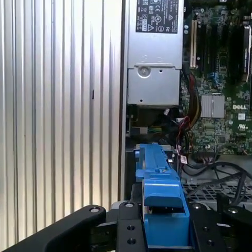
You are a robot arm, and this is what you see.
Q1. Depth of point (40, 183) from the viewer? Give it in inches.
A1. Seen from the camera, point (40, 183) lies at a depth of 17.5 inches.

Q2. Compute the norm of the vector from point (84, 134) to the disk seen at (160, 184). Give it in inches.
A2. The disk seen at (160, 184) lies at a distance from point (84, 134) of about 13.5 inches.

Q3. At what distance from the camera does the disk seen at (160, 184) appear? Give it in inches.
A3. From the viewpoint of this photo, the disk seen at (160, 184) is 4.2 inches away.

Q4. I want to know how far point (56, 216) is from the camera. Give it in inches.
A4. In this image, the depth of point (56, 216) is roughly 17.4 inches.

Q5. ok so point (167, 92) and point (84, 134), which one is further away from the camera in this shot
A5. Between point (167, 92) and point (84, 134), the one lying at greater depth is point (84, 134).

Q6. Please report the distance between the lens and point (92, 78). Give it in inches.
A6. The photo places point (92, 78) at a depth of 16.9 inches.

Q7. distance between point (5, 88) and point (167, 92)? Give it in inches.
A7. As the crow flies, point (5, 88) to point (167, 92) is 14.4 inches.

